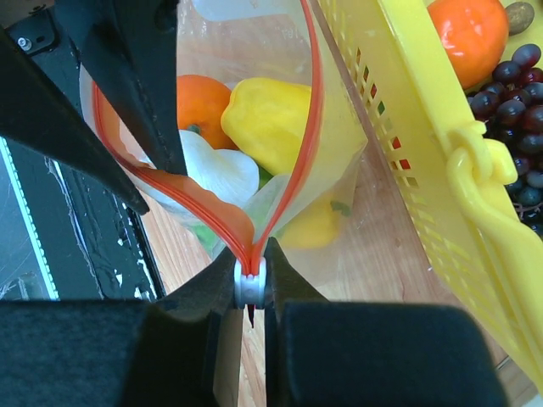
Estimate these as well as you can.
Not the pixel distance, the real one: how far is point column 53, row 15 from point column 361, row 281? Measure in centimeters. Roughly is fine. It comes to 47 centimeters.
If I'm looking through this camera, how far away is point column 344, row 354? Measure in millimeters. Close to 30 millimeters.
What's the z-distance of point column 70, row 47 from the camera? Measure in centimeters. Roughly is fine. 38 centimeters from the camera.
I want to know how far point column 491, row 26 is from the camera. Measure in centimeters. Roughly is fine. It's roughly 27 centimeters from the lens.
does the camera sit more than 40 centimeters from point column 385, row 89 No
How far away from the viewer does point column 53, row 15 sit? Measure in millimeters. Roughly 384 millimeters from the viewpoint.
